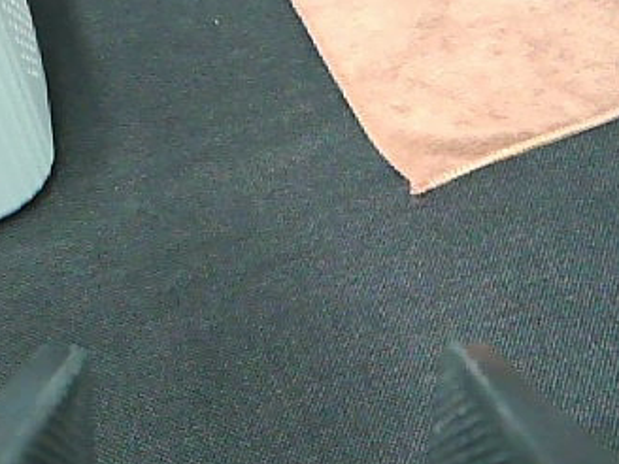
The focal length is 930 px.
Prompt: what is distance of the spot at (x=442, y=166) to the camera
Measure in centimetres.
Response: 45.9

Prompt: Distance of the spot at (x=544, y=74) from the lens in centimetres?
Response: 49.1

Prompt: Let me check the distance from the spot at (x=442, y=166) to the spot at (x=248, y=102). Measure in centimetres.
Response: 10.9

